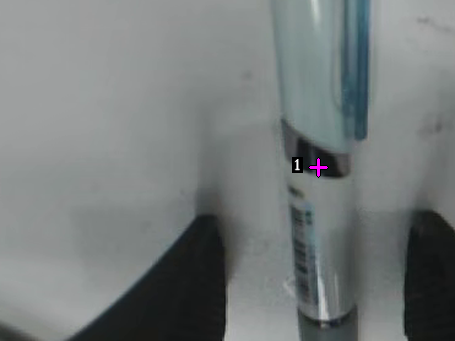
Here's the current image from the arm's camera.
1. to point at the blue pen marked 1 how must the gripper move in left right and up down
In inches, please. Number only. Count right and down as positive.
(+0.0, -0.9)
